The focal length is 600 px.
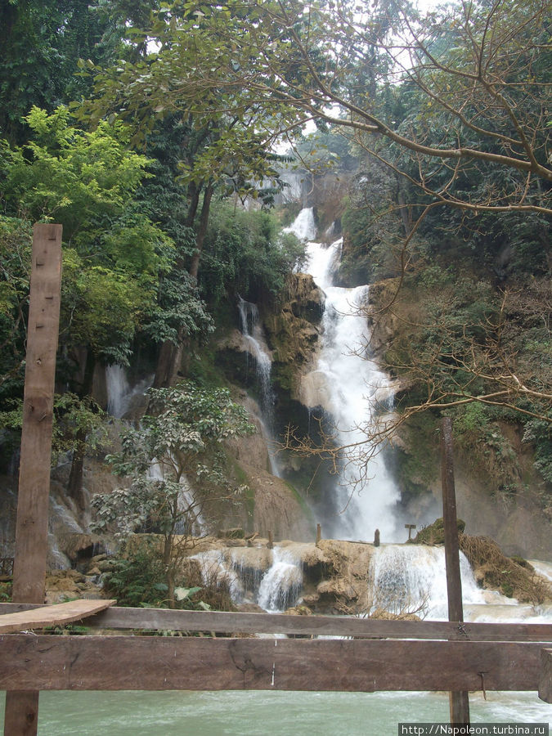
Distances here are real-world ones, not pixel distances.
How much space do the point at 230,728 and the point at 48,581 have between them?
4463mm

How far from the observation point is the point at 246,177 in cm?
522

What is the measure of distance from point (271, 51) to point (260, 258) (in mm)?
16838

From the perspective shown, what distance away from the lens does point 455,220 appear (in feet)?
72.7

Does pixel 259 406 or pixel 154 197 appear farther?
pixel 259 406

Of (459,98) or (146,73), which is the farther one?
(459,98)

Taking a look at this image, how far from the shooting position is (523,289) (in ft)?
63.8

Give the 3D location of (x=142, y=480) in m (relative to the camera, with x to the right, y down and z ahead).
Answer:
(-2.21, 1.86, 10.02)

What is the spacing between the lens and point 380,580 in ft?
41.3

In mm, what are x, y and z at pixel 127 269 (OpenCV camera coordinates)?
(-3285, -2187, 13422)

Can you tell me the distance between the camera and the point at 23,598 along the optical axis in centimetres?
427

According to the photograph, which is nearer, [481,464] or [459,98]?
[459,98]

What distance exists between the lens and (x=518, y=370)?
251 inches

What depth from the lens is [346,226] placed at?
29.0 m

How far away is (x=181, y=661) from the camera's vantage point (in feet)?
9.35

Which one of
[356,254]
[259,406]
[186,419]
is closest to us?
[186,419]

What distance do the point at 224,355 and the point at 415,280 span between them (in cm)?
777

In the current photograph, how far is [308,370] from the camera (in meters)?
21.4

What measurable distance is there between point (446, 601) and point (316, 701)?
460 centimetres

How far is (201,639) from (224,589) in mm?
8479

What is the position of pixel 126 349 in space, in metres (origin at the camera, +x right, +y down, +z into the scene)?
(-3.64, -0.45, 14.70)

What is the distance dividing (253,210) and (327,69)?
760 inches

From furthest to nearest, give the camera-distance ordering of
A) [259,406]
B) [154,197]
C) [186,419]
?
1. [259,406]
2. [154,197]
3. [186,419]
